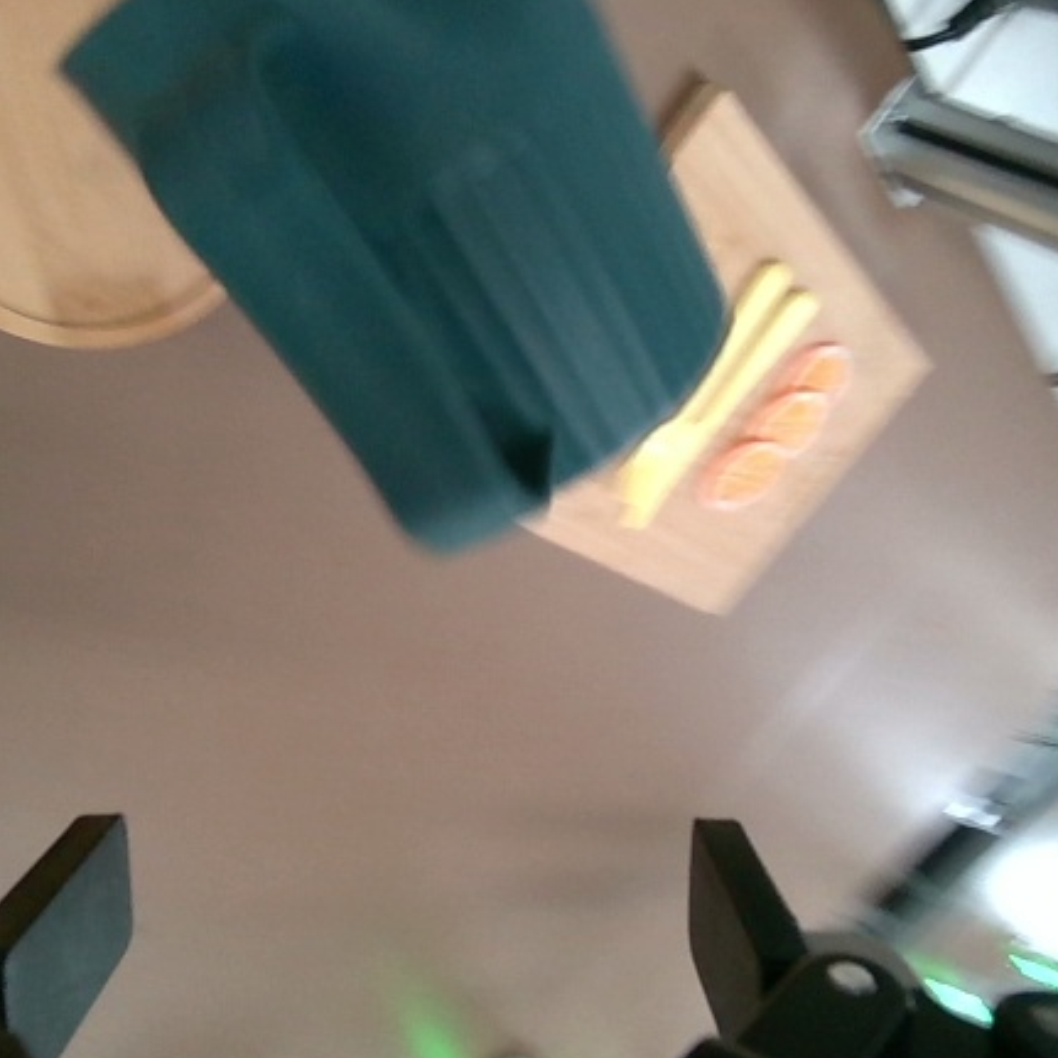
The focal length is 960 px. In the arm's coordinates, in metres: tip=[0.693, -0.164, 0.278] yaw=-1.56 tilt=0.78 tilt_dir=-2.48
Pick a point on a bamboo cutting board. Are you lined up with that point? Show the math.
Bamboo cutting board: at (38, 231)
Going straight down, the gripper lands at: (53, 289)
Gap right in the picture ≈ 0.000 m
Gap up in the picture ≈ 0.022 m
Picture right, in the arm's axes = (cos(yaw), sin(yaw)) = (cos(-1.56), sin(-1.56)) = (0.011, -1.000)
Picture up, in the arm's axes = (-sin(yaw), cos(yaw)) = (1.000, 0.011)
Move = gap right × picture right + gap up × picture up = 0.000 × (0.011, -1.000) + 0.022 × (1.000, 0.011) = (0.022, 0.000) m
New position = tip + move = (0.693, -0.164) + (0.022, 0.000) = (0.715, -0.164) m
Distance to move = √(0.022² + 0.000²) = 0.022 m
Lined up (within 0.02 m)? 0.022 ≥ 0.02, so no
